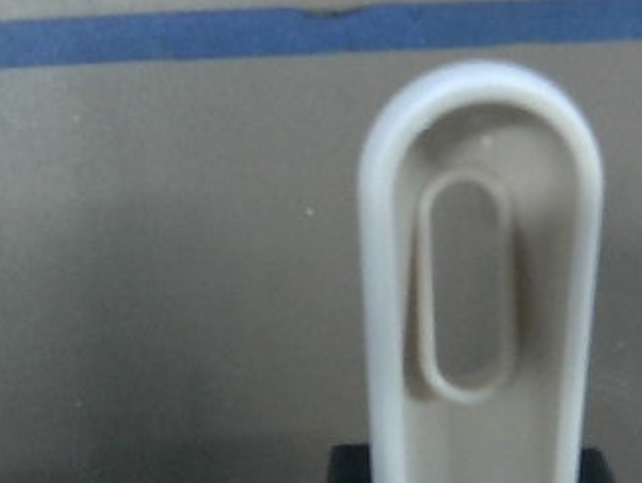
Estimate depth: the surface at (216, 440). Around 212mm.
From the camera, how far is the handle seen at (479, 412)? Around 151mm.
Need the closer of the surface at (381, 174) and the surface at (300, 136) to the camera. The surface at (381, 174).
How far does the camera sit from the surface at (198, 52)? Around 206mm.
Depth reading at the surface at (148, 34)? Around 206mm.
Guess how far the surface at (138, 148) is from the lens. Around 209mm.
